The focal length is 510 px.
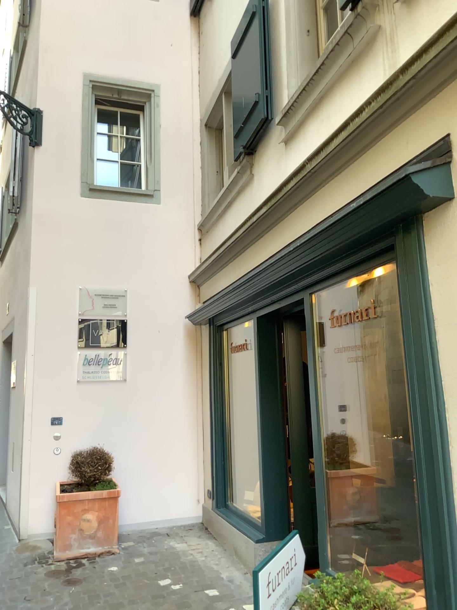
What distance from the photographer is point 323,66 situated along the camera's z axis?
9.62ft

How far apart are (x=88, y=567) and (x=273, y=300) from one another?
2.69m

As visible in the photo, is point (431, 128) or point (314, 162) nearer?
point (431, 128)

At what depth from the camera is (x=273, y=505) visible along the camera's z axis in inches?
159

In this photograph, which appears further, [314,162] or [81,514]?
[81,514]

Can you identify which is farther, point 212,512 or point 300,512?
point 212,512

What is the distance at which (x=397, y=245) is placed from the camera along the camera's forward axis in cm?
232

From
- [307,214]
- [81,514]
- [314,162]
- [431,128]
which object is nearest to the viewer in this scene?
[431,128]

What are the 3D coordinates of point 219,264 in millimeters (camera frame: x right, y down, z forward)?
(-101, -372, 4871)

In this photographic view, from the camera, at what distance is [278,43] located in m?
3.78

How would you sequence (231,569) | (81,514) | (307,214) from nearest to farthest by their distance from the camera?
(307,214) < (231,569) < (81,514)

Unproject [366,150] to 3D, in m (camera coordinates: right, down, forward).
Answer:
(0.69, -0.77, 2.54)

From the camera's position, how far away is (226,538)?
4465 mm

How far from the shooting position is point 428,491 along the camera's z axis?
2045 millimetres

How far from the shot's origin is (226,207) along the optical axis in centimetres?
493

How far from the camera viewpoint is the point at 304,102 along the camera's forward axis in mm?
3223

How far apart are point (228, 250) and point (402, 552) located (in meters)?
2.69

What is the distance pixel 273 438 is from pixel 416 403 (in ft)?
6.92

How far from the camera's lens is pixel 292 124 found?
3.42 metres

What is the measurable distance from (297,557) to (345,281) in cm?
160

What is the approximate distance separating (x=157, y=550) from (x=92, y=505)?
0.71 metres

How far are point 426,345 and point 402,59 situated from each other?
4.13 ft

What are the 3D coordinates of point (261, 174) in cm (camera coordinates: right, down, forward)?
(26, -102, 401)
